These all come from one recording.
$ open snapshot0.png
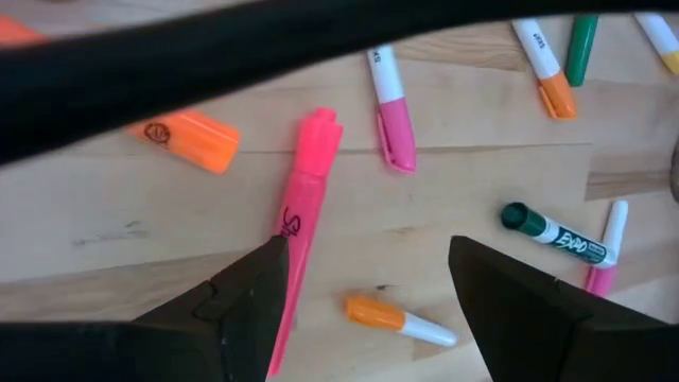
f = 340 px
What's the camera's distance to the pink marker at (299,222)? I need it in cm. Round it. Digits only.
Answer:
15
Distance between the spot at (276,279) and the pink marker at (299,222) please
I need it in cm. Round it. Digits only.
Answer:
6
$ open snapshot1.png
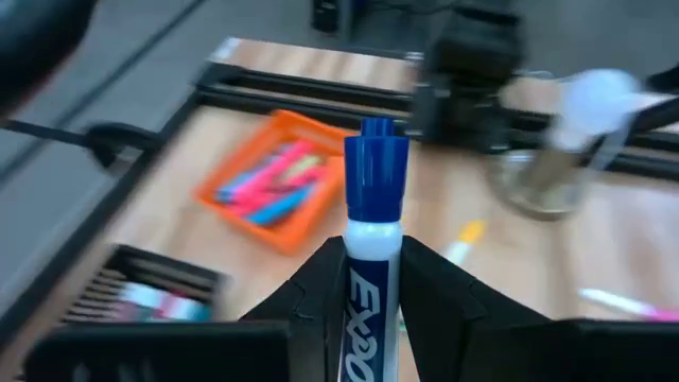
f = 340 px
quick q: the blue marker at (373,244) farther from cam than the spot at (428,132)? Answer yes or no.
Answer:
No.
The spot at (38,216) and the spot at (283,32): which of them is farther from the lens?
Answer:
spot at (283,32)
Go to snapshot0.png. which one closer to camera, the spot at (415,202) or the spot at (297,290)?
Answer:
spot at (297,290)
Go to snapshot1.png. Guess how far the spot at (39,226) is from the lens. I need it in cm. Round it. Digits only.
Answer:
139
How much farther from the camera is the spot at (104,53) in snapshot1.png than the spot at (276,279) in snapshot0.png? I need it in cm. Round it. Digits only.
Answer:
219
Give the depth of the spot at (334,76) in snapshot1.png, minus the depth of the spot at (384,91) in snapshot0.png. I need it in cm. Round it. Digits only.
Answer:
38
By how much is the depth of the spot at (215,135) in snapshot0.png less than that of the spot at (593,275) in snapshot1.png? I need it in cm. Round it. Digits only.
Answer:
21
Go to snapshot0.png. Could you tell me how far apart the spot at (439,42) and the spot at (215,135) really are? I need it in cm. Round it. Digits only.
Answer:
12
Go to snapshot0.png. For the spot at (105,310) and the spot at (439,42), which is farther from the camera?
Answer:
spot at (439,42)
